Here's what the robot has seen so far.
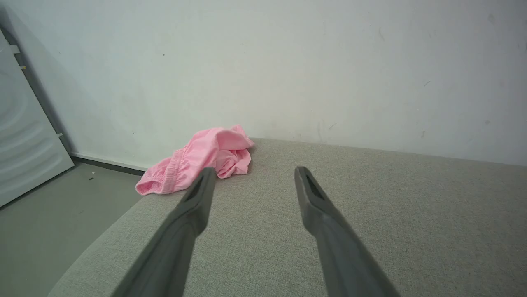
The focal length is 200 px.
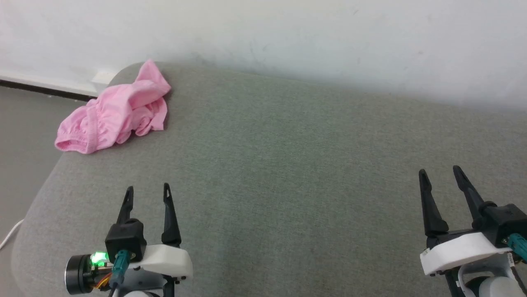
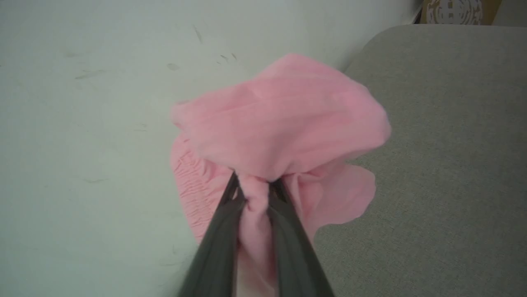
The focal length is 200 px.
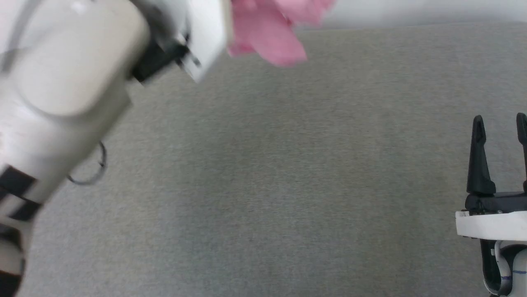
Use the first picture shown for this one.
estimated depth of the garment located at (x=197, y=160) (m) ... 0.347
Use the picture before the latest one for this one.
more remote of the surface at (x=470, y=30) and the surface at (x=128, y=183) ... surface at (x=470, y=30)
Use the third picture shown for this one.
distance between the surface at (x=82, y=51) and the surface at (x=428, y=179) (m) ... 0.493
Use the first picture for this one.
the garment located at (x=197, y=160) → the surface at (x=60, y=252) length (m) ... 0.908
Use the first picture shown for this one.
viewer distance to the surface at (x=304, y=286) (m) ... 0.210
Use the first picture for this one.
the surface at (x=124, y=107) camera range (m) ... 0.841
